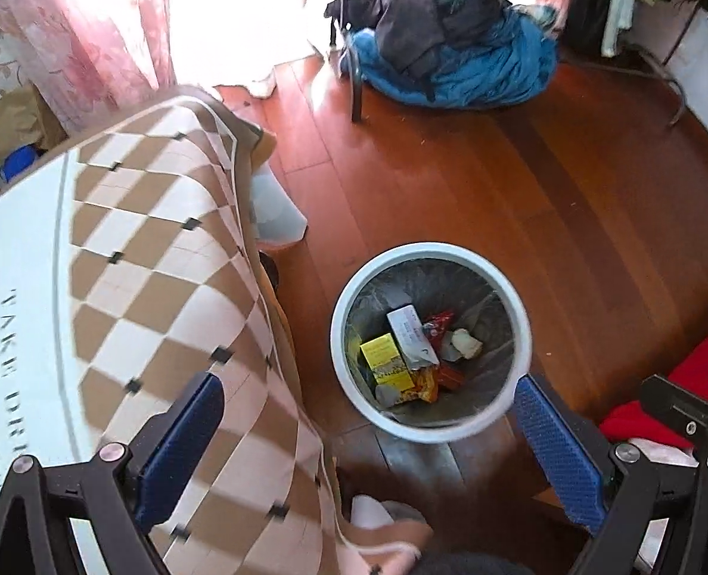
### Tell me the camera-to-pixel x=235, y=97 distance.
96 cm

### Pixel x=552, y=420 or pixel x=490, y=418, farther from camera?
Pixel x=490, y=418

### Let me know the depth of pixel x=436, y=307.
58 cm

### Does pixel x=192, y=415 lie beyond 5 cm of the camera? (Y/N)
Y

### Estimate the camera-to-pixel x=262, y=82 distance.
92 cm

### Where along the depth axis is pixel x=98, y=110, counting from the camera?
67 cm

